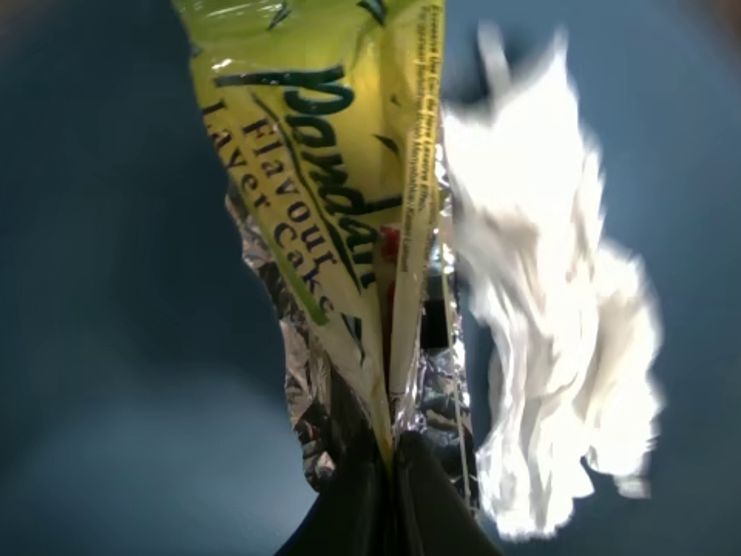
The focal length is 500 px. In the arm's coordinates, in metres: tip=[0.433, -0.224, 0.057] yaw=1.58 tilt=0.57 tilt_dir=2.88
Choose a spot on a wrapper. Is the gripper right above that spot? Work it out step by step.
Wrapper: pixel (315, 70)
Where the gripper would land: (356, 422)
Gap right in the image ≈ -0.014 m
Gap up in the image ≈ 0.068 m
Image right, in the arm's axes = (cos(yaw), sin(yaw)) = (cos(1.58), sin(1.58)) = (-0.009, 1.000)
Image up, in the arm's axes = (-sin(yaw), cos(yaw)) = (-1.000, -0.009)
Move = gap right × image right + gap up × image up = -0.014 × (-0.009, 1.000) + 0.068 × (-1.000, -0.009) = (-0.068, -0.015) m
Goal = tip + move = (0.433, -0.224) + (-0.068, -0.015) = (0.365, -0.239) m
Length of the move = √((-0.068)² + (-0.015)²) = 0.070 m
Lined up (within 0.02 m)? 0.070 ≥ 0.02, so no
